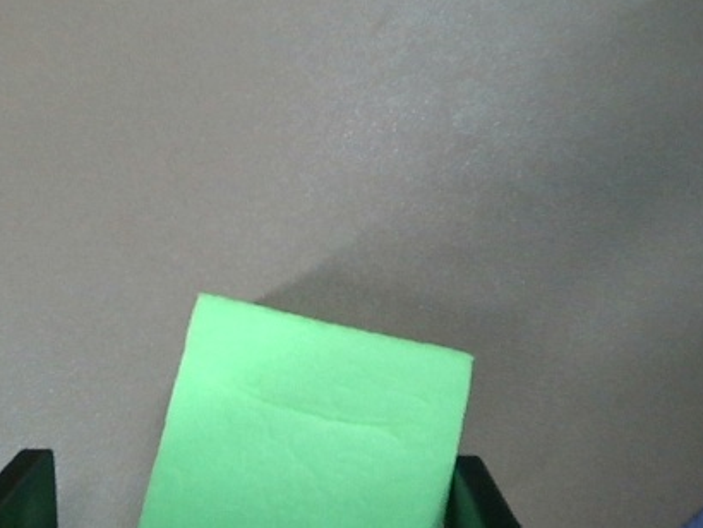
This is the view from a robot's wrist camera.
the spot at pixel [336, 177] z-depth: 8 inches
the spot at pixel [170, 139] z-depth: 8 inches
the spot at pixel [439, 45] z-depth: 8 inches
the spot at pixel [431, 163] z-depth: 8 inches
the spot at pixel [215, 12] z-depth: 8 inches
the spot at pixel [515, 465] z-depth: 8 inches
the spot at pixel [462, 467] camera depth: 6 inches
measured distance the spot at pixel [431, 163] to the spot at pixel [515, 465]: 4 inches
